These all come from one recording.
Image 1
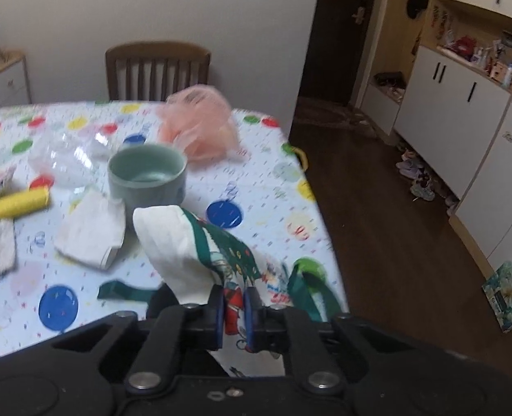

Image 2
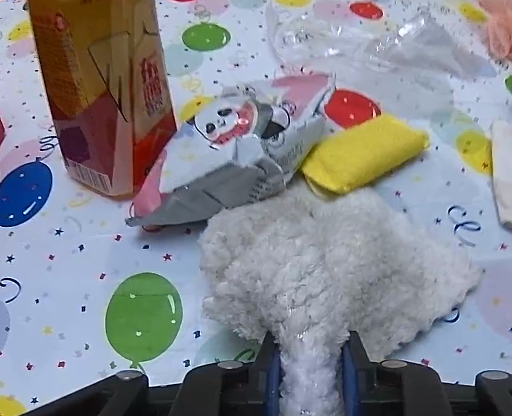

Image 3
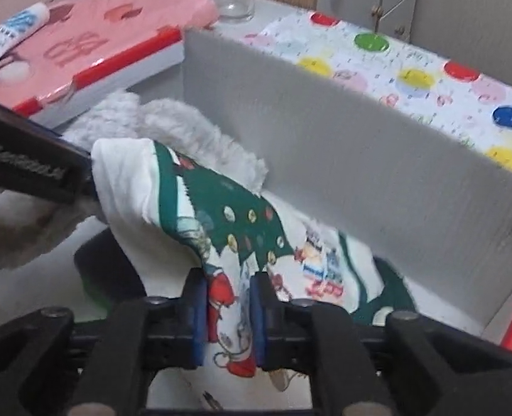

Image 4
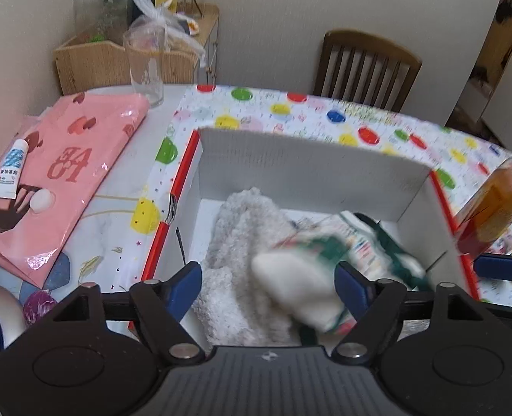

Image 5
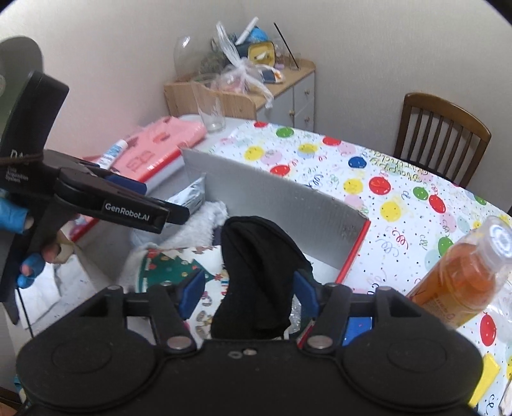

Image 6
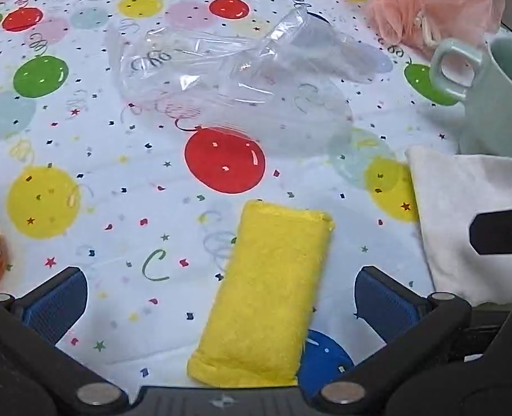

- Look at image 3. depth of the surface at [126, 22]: 50.6 cm
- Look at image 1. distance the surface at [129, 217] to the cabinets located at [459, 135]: 200.9 cm
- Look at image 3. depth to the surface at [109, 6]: 55.1 cm
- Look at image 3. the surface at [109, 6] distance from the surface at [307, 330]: 56.8 cm
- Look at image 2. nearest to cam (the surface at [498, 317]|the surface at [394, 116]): The surface at [498, 317]
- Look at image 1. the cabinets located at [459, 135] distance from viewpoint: 160.5 cm
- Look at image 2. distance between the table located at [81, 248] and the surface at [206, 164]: 8.9 cm
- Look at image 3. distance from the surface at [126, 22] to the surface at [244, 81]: 28.6 cm
